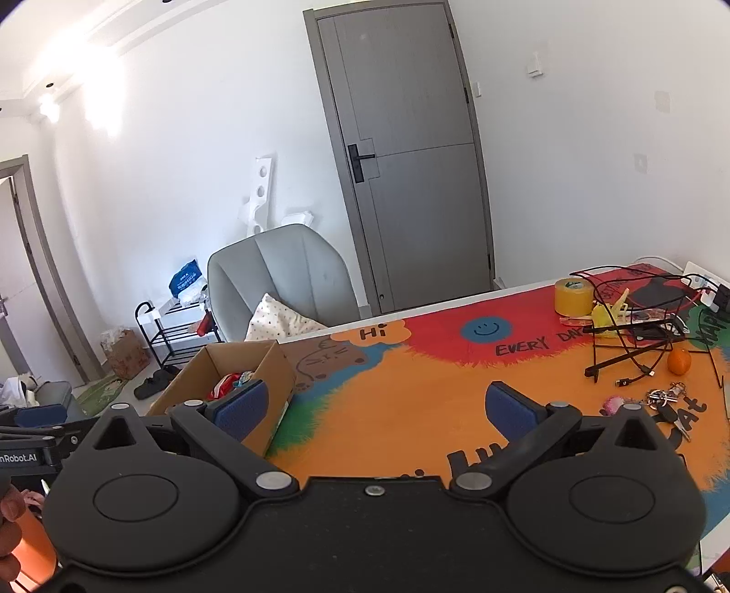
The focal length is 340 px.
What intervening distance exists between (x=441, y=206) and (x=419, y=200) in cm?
14.0

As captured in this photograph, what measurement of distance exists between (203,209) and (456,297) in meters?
1.74

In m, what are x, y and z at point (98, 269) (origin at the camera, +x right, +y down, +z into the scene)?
(-2.160, -0.246, 1.995)

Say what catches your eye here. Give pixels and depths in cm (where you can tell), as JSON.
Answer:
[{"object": "box", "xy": [216, 375], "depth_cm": 53.6}, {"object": "yellow tape roll", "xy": [573, 297], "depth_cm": 53.9}, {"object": "orange mat", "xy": [411, 392], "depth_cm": 48.2}, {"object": "wire stand", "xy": [639, 338]}]

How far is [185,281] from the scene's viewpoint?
196.5 centimetres

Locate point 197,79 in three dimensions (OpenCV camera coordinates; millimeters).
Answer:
(-1089, -1356, 1548)

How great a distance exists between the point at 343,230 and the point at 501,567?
2.04 meters

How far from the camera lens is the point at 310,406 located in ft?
1.64

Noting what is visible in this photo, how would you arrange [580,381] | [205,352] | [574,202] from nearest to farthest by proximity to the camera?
[580,381] < [205,352] < [574,202]

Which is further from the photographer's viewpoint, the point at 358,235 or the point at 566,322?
the point at 358,235

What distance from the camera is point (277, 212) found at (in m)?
1.95

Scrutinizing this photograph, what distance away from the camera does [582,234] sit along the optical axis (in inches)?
41.15

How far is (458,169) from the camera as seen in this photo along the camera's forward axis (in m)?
1.89

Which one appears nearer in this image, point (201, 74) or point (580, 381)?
point (580, 381)

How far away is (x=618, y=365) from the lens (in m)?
0.41

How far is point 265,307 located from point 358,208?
113.2cm

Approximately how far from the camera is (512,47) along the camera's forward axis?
104.6cm

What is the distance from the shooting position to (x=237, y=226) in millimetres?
1962
